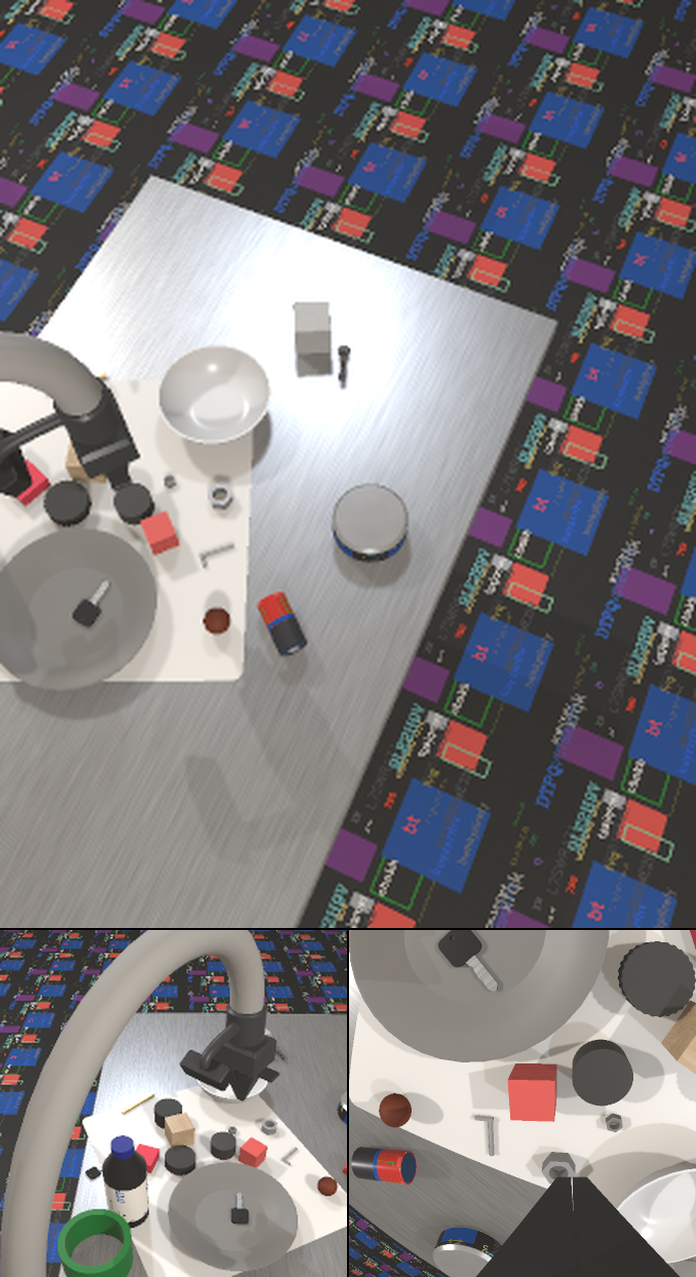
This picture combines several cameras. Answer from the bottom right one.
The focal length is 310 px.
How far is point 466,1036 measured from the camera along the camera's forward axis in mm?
215

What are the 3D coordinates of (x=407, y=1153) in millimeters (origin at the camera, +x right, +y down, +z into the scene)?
(-111, 47, 282)

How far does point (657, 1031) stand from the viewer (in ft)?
0.676

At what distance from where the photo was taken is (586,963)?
176mm

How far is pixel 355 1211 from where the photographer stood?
4.569 ft

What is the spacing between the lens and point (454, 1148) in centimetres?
28.3

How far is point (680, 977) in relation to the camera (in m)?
0.170

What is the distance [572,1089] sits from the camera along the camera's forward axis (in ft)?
0.781

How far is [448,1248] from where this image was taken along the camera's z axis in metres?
0.310

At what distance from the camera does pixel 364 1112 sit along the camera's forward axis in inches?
11.06

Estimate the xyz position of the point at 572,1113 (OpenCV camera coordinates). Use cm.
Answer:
(4.0, 0.8, 24.8)

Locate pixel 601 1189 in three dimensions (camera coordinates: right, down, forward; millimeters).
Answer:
(75, 82, 282)

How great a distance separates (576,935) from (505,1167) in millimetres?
205
